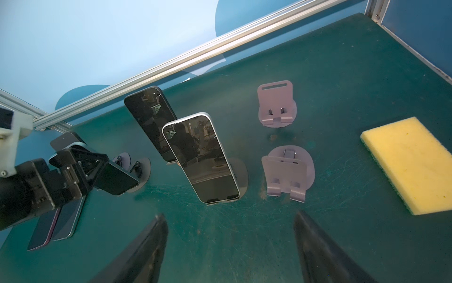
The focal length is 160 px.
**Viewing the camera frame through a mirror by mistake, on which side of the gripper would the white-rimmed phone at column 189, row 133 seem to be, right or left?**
Right.

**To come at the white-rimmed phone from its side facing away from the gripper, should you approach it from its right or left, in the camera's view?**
Left.

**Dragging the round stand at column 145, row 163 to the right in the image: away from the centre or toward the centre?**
Toward the centre.

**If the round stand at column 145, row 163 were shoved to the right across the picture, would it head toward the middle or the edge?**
The middle.

